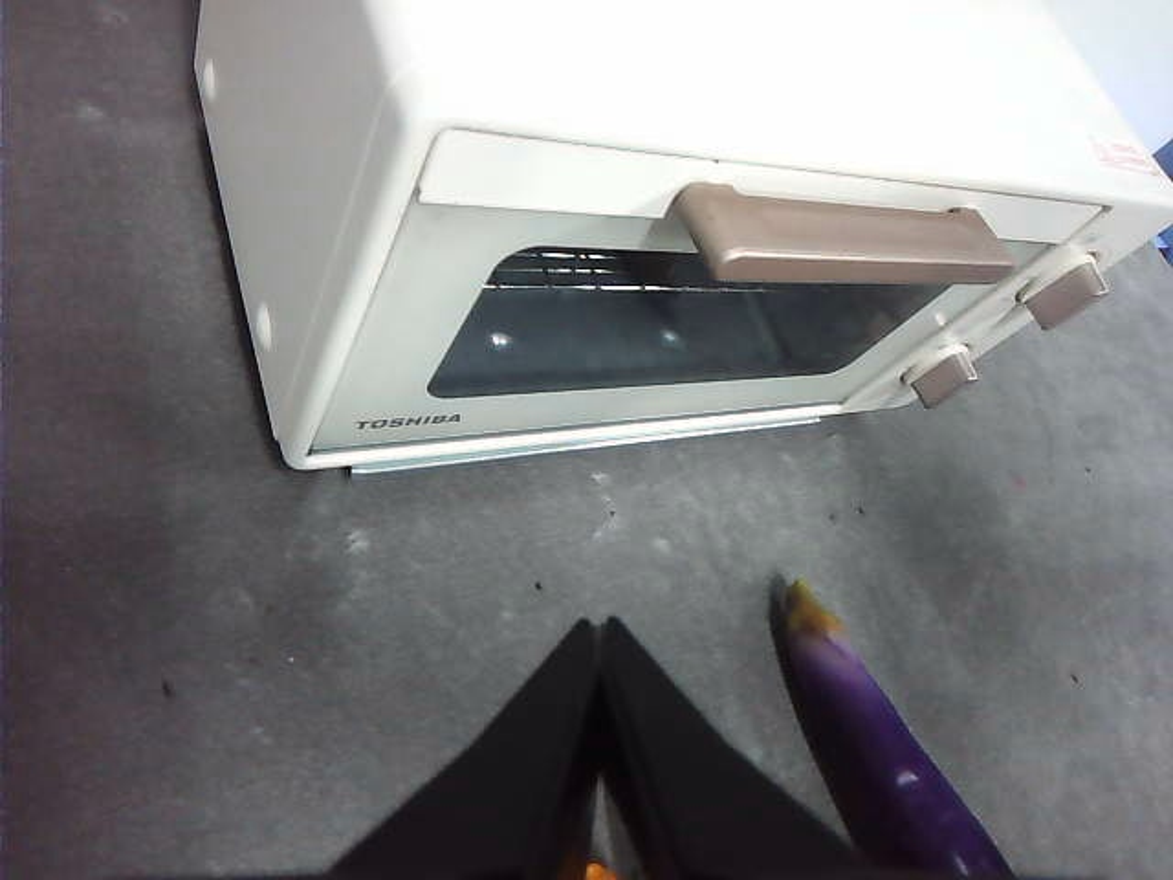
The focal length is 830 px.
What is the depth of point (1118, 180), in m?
0.339
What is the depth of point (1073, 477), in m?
0.609
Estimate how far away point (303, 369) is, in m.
0.270
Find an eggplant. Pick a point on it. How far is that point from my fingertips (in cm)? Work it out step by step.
Where the fingertips would meet: pixel (606, 641), depth ≈ 12.3 cm
Eggplant: pixel (880, 734), depth ≈ 36.4 cm
Forward = object depth − fingertip depth = 36.4 − 12.3 = 24.1 cm
Right of the fingertips ≈ 12.1 cm
Down from the fingertips ≈ 9.8 cm
Total distance = √(forward² + right² + down²) = √(24.1² + 12.1² + 9.8²) = 28.7 cm
